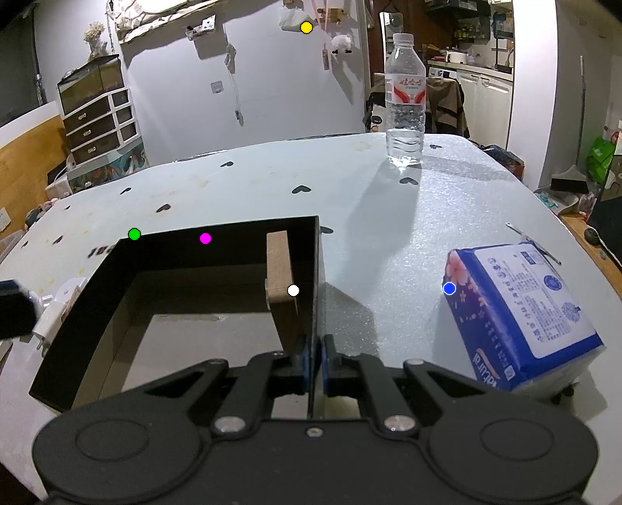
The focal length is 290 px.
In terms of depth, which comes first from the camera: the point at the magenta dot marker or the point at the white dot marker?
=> the point at the white dot marker
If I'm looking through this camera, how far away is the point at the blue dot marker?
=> 209 mm
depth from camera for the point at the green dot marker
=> 372 mm
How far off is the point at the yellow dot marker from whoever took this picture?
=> 895 mm
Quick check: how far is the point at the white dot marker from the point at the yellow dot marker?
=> 1259 mm
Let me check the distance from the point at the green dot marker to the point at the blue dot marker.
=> 418 mm
